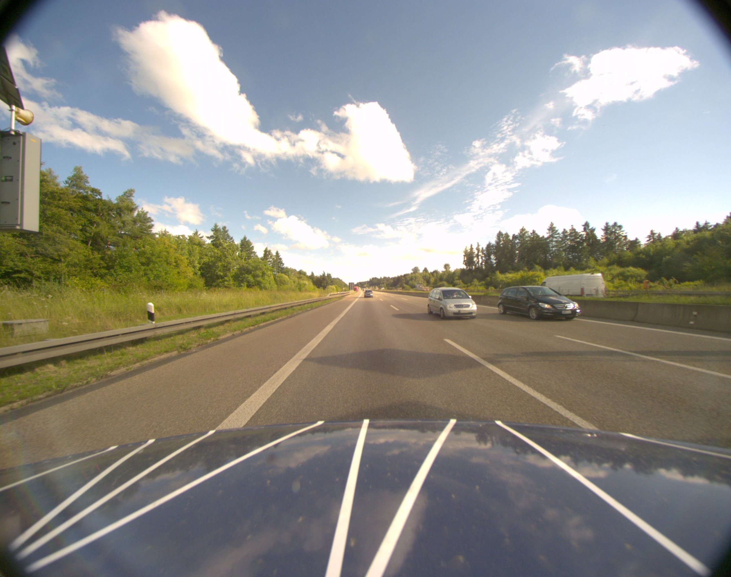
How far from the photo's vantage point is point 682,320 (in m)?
8.78

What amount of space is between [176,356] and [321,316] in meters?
10.0

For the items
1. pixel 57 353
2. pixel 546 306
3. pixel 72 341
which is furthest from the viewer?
pixel 546 306

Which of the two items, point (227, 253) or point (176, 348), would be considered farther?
point (227, 253)

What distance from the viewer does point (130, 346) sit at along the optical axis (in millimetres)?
5956

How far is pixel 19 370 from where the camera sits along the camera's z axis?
404 cm

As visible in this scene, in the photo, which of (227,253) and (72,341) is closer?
(72,341)

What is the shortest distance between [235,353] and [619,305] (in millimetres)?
15052

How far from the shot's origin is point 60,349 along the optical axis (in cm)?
458

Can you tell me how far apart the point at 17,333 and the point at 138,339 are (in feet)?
6.21

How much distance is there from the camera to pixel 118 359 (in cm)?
581

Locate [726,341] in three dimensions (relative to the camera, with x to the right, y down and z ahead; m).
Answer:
(9.96, 1.37, 7.10)

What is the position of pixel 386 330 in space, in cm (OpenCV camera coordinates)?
(79, 158, 1032)

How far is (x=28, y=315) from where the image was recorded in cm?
698

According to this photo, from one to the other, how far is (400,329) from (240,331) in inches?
256

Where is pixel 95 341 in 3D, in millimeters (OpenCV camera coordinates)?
(-5962, 1099, 5646)

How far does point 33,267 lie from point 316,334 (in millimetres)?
41958

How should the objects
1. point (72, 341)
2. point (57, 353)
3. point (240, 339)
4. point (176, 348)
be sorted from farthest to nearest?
point (240, 339), point (176, 348), point (72, 341), point (57, 353)

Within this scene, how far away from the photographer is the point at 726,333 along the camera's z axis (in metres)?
7.62

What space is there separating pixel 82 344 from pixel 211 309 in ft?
37.4

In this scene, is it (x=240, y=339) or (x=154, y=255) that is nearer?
(x=240, y=339)

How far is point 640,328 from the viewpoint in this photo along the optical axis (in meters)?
9.44

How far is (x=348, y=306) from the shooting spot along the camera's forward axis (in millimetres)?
25443
